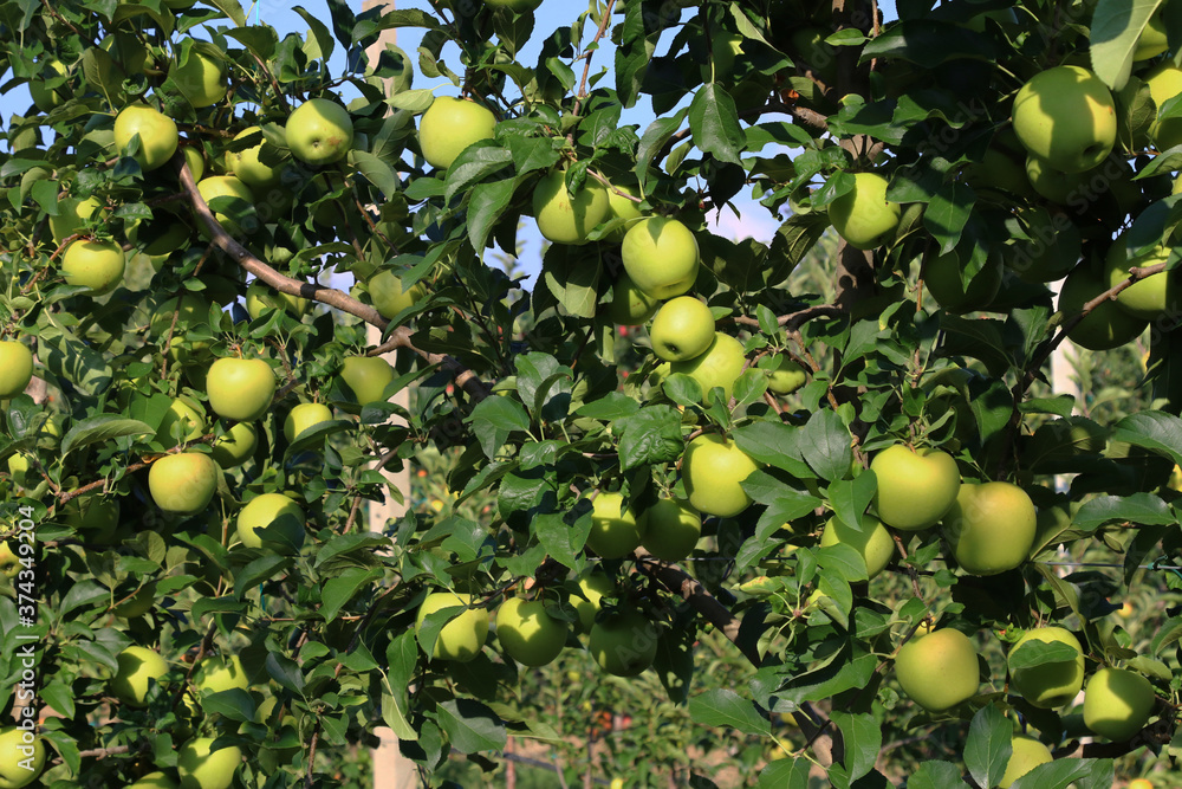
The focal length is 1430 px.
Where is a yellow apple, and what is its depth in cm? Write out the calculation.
Position in the image: (914, 486)
Edges: (875, 497), (959, 474)
Size in the image = √((959 − 875)² + (497 − 474)²) = 87 px
Actual size ≈ 6.8 cm
Distance from the camera = focal length × actual size ÷ size in the image = 1430 × 6.8 ÷ 87 = 111.8 cm
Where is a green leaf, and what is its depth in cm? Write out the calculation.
Position in the image: (1123, 511)
Edges: (1071, 519), (1169, 509)
Size in the image = √((1169 − 1071)² + (519 − 509)²) = 99 px
Actual size ≈ 7.7 cm
Distance from the camera = focal length × actual size ÷ size in the image = 1430 × 7.7 ÷ 99 = 111.2 cm
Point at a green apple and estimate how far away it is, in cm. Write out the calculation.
Position in the image: (1066, 118)
Edges: (1033, 77), (1101, 161)
Size in the image = √((1101 − 1033)² + (161 − 77)²) = 108 px
Actual size ≈ 7.9 cm
Distance from the camera = focal length × actual size ÷ size in the image = 1430 × 7.9 ÷ 108 = 104.6 cm
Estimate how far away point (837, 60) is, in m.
1.293
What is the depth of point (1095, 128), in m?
1.049
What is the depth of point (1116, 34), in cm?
95.3
